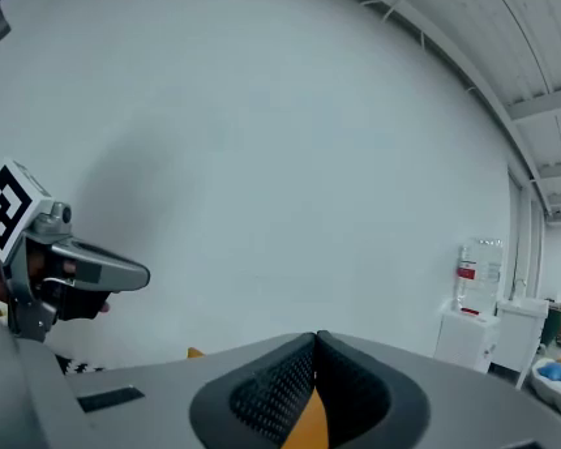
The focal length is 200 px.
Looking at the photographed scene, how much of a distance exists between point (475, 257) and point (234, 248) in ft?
4.256

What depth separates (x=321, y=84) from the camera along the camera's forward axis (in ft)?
2.468

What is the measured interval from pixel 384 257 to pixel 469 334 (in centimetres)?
74.0

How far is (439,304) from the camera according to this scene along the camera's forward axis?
88.5cm

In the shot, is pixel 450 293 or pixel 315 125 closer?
pixel 315 125

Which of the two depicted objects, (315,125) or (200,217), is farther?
(315,125)

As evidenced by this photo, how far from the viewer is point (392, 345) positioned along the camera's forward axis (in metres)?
0.775

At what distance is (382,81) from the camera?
33.74 inches

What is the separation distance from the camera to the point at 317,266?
0.700 m

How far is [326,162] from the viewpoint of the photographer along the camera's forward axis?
73.4cm

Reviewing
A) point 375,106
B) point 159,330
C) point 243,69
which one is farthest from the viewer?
point 375,106

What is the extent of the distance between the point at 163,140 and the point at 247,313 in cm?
62.6

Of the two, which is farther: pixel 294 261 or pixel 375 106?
pixel 375 106

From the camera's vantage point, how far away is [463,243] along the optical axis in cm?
97.7

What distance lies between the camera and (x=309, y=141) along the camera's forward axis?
2.363ft

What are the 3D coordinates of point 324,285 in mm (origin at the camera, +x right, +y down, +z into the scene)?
(160, 227, 701)

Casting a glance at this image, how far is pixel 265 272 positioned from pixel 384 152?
752mm

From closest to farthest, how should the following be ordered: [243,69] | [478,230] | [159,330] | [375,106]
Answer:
[159,330]
[243,69]
[375,106]
[478,230]

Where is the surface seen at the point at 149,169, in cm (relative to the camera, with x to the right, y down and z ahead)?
(-41.6, -17.4, 57.4)

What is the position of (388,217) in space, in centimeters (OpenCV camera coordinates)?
(48.1, -3.6, 80.1)

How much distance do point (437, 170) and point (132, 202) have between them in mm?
1459

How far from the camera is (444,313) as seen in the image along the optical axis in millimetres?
887

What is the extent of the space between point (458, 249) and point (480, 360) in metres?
0.709
